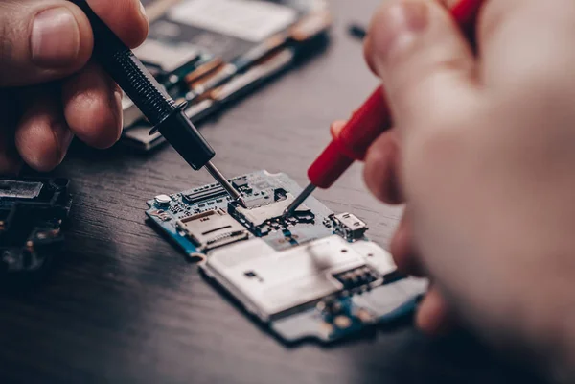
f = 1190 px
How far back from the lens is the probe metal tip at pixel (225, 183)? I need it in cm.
26.9cm

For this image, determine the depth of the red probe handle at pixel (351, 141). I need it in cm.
24.3cm

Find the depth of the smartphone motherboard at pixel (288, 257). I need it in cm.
24.4cm

